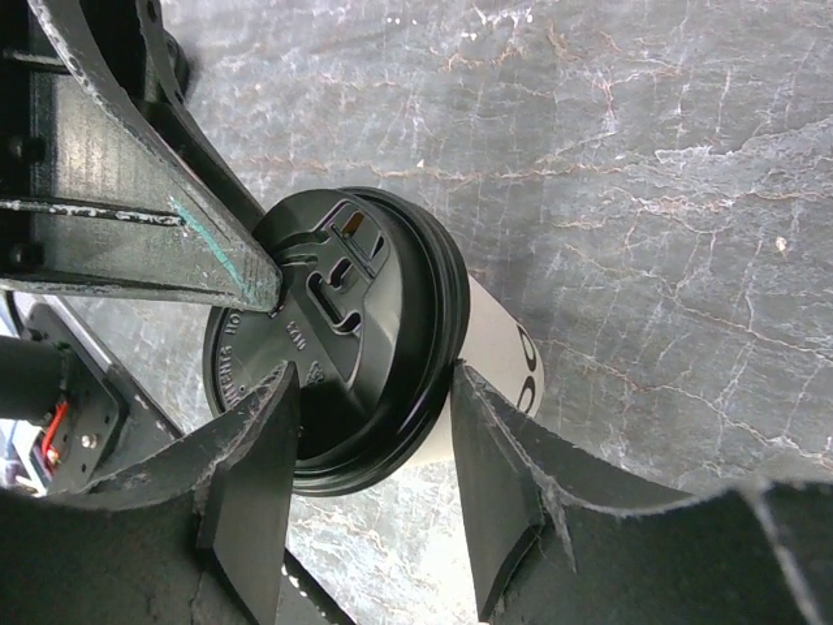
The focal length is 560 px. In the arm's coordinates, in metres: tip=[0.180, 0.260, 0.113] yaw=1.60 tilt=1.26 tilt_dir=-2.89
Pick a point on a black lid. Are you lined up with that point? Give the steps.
Black lid: at (367, 322)
Where the gripper would land if lowered vertically: (376, 377)
Gap right in the image: about 0.003 m
Gap up in the image: about 0.013 m
Image right, in the arm's axes = (cos(yaw), sin(yaw)) = (cos(1.60), sin(1.60)) = (-0.029, 1.000)
Image up, in the arm's axes = (-sin(yaw), cos(yaw)) = (-1.000, -0.029)
Move = gap right * image right + gap up * image up = 0.003 * (-0.029, 1.000) + 0.013 * (-1.000, -0.029) = (-0.013, 0.003) m
Goal = tip + move = (0.180, 0.260) + (-0.013, 0.003) = (0.167, 0.263) m
Length of the move = sqrt((-0.013)^2 + 0.003^2) = 0.013 m
Lined up (within 0.02 m)? 0.013 < 0.02, so yes
